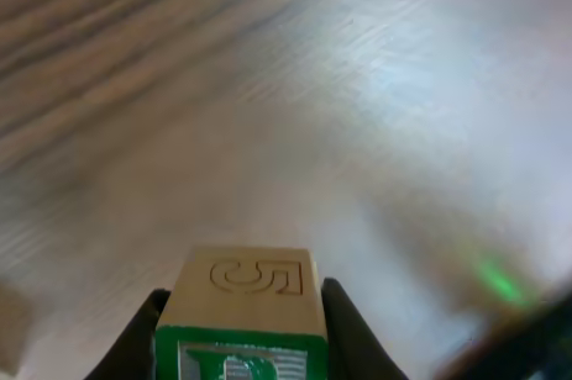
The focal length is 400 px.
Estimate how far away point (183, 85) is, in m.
0.11
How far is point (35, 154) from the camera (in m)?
0.10
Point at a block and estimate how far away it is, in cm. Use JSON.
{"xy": [241, 336], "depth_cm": 7.1}
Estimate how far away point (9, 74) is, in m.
0.09
